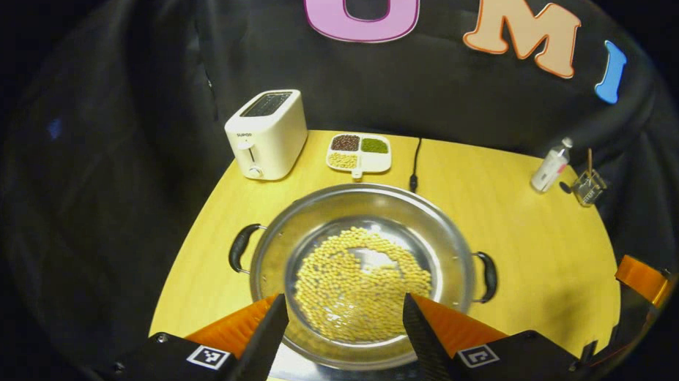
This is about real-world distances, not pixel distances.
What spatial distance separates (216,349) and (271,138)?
451 mm

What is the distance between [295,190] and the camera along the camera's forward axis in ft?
1.75

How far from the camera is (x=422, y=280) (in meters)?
0.30

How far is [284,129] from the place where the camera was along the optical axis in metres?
0.49

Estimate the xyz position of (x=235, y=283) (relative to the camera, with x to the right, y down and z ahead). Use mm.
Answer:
(-200, 197, 380)

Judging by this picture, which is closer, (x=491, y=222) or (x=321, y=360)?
(x=321, y=360)

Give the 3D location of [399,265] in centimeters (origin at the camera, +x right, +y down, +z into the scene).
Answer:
(8.9, 12.7, 32.3)

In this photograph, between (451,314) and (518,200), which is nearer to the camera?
(451,314)

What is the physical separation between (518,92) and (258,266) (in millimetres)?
704

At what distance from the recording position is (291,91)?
0.56 metres

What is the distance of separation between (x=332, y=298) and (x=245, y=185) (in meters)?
0.39

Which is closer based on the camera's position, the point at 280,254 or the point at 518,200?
the point at 280,254

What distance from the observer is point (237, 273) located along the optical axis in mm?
395

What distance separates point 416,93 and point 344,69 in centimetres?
19.1

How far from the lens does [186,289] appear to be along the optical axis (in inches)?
14.41

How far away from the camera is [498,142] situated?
1.843 ft

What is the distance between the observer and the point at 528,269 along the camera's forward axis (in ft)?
1.12
